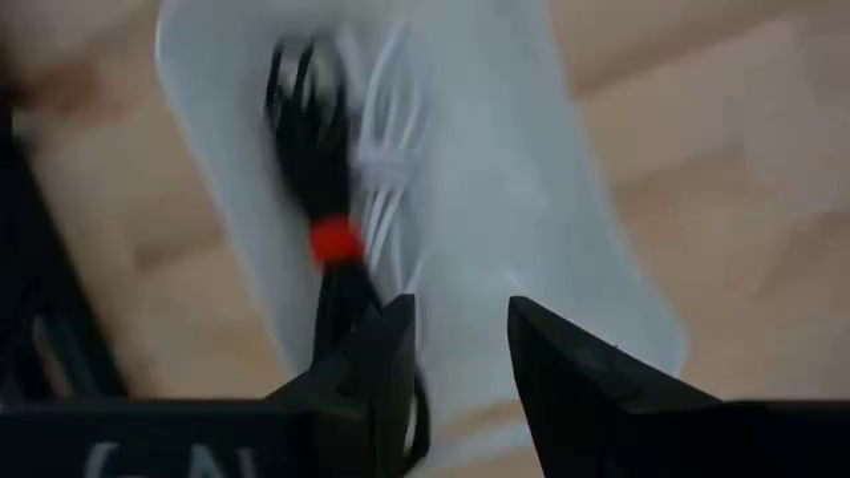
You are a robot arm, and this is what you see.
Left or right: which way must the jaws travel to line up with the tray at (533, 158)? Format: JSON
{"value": "right"}
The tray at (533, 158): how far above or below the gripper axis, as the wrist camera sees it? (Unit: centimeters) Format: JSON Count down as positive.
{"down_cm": -2.1}
